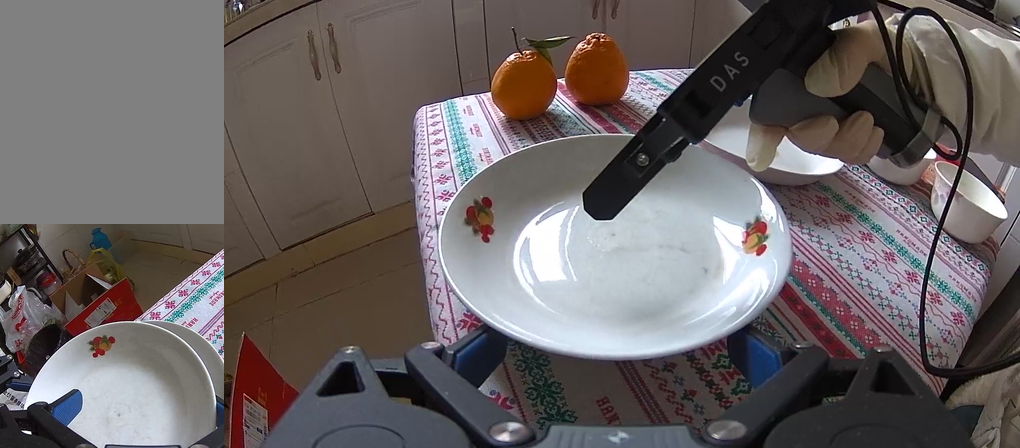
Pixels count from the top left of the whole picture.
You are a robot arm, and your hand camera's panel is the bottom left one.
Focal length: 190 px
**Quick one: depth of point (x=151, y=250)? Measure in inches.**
roughly 58.8 in

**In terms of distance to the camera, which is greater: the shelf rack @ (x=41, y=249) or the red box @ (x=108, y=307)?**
the shelf rack

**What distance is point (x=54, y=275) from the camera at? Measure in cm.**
roughly 133.9 cm

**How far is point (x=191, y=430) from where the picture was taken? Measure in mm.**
roughly 111 mm

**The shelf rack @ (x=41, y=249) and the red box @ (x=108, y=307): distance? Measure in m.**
roughly 0.747 m

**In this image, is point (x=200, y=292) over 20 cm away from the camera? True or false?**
true

